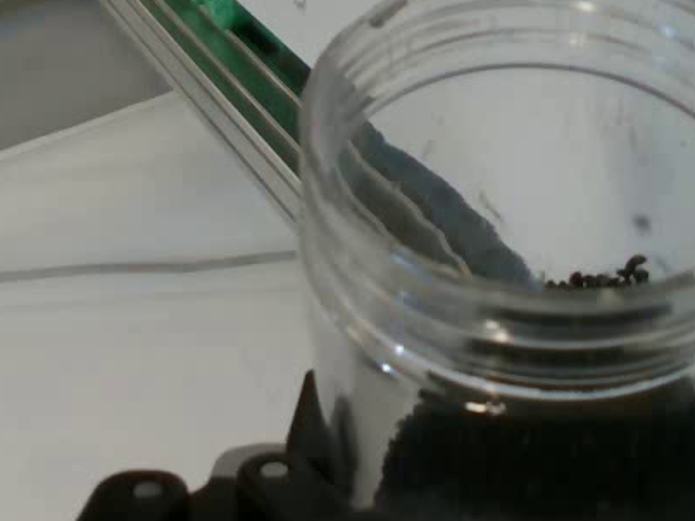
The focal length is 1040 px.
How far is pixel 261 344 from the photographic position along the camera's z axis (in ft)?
2.49

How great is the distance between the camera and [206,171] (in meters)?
0.91

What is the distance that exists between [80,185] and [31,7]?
331mm

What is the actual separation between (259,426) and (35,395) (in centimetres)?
16.5

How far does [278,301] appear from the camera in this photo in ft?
2.59

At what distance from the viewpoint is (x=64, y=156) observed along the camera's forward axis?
931 mm

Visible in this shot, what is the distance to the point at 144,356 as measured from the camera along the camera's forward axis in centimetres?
75.7

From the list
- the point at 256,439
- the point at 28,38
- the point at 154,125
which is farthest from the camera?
the point at 28,38

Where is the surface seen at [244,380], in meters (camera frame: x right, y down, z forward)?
(-0.073, 0.085, 0.736)

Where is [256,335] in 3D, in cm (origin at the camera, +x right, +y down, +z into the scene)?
(-6.7, 5.5, 76.5)

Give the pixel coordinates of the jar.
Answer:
(554, 254)

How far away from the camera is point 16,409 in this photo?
726mm

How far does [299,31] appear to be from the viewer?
0.63 meters

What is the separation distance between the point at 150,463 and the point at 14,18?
62.8 cm

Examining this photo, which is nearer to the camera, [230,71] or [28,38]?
[230,71]

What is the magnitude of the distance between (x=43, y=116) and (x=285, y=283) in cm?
33.7

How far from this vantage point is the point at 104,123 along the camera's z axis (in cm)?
96.5

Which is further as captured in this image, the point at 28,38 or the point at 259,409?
the point at 28,38
